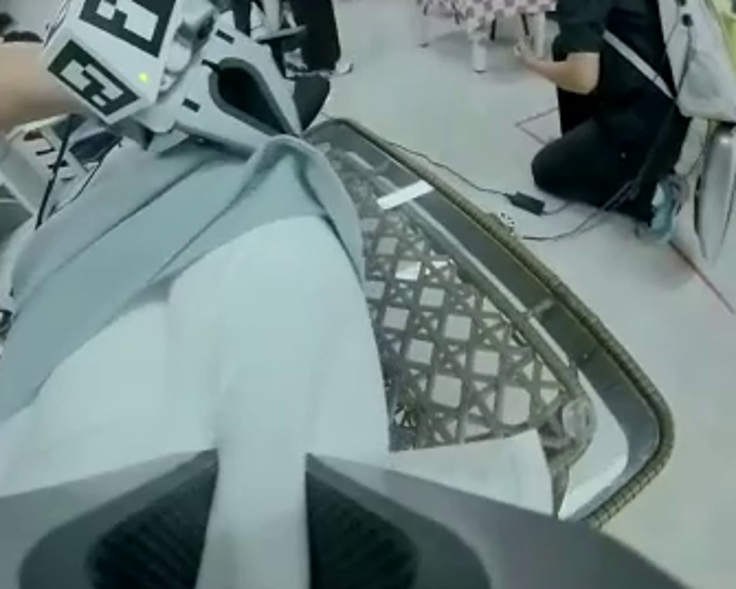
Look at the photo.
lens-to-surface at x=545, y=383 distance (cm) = 27
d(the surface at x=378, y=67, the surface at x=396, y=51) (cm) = 32
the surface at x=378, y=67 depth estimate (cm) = 230
